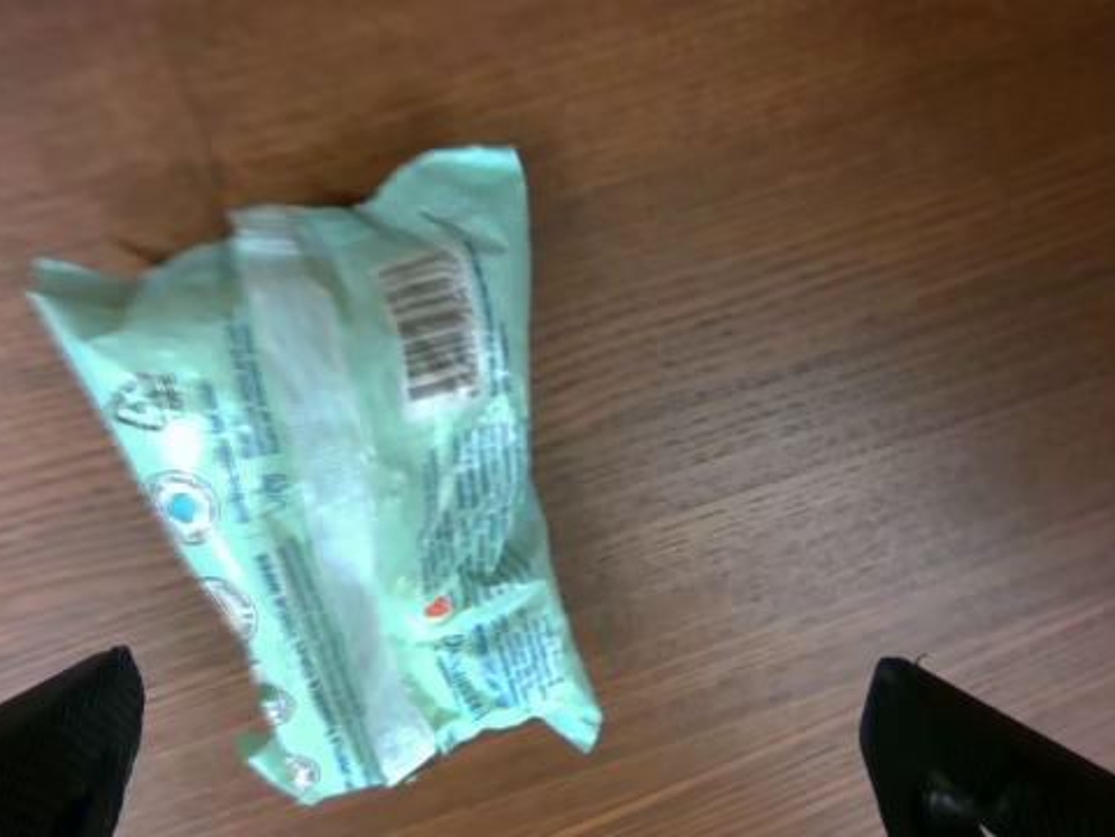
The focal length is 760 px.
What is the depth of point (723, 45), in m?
0.15
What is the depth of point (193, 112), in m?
0.14
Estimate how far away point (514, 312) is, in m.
0.14
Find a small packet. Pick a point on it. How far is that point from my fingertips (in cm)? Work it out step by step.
Where the fingertips would meet: at (499, 693), depth ≈ 9.5 cm
Small packet: at (300, 368), depth ≈ 12.1 cm
Forward = object depth - fingertip depth = 12.1 - 9.5 = 2.6 cm
Right of the fingertips ≈ -3.2 cm
Down from the fingertips ≈ -4.2 cm
Distance = √(forward² + right² + down²) = √(2.6² + (-3.2)² + (-4.2)²) = 5.9 cm
